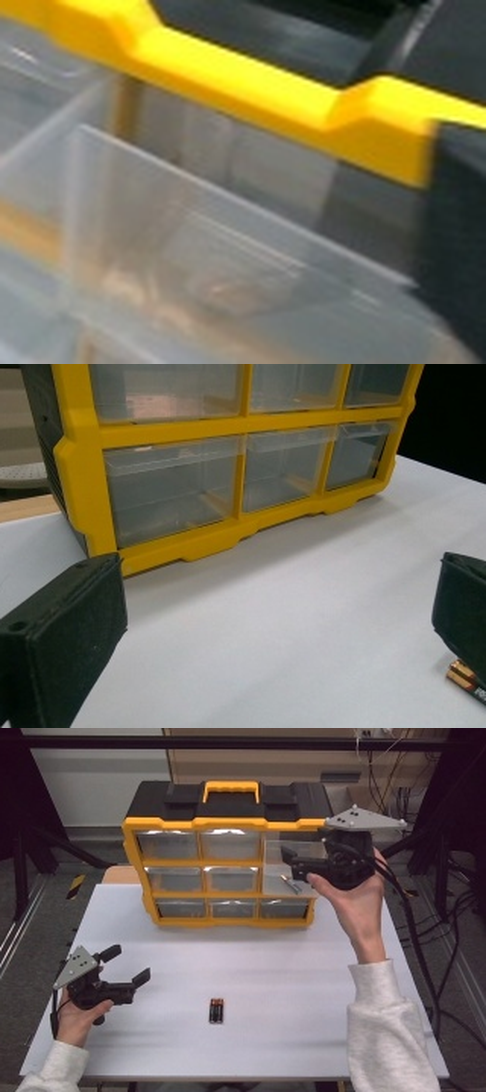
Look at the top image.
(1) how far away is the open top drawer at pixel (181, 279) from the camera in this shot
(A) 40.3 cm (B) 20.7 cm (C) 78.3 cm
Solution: (B)
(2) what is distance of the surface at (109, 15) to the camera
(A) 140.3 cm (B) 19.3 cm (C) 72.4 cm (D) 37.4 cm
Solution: (B)
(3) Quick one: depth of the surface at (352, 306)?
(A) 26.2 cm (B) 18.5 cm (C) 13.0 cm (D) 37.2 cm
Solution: (B)
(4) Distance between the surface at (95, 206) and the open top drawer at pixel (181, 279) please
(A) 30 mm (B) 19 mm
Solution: (A)
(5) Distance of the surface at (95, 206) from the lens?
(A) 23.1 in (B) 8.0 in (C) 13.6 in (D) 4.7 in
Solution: (B)
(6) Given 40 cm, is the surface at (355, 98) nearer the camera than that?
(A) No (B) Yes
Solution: (B)
